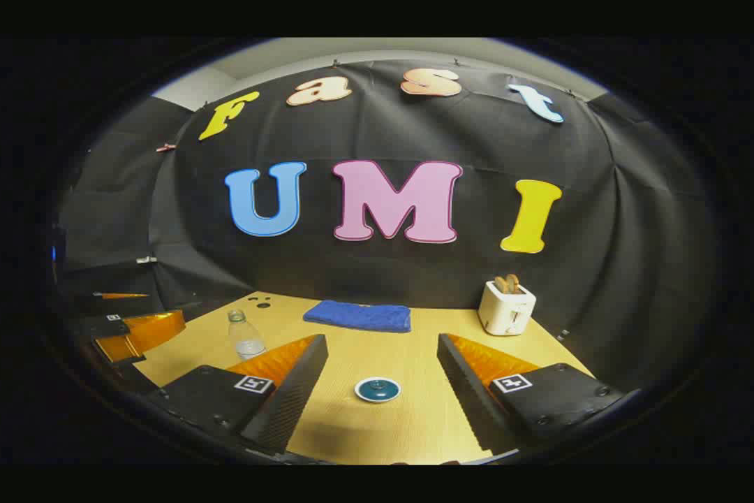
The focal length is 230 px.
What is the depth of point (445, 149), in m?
0.569
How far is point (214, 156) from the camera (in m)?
0.631
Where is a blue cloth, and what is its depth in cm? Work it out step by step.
Position in the image: (382, 318)
Edge pixels: (307, 312), (410, 320)
Size in pixels = sqrt((410 - 307)**2 + (320 - 312)**2) = 103 px
Real size ~ 34.9 cm
Distance from the camera = focal length * real size / size in pixels = 230 * 34.9 / 103 = 77.9 cm
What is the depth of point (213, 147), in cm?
61.7
